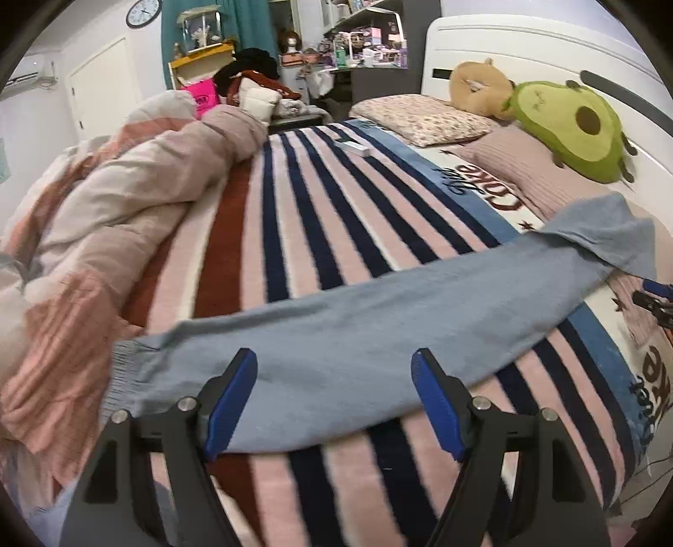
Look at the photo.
depth order the point at (192, 184) vs the point at (159, 232) - farther	the point at (192, 184)
the point at (242, 266) compared to the point at (471, 209), nearer	the point at (242, 266)
Euclidean distance the point at (242, 266) to the point at (218, 112)	55 cm
farther from viewpoint the point at (218, 112) vs the point at (405, 471)	the point at (218, 112)
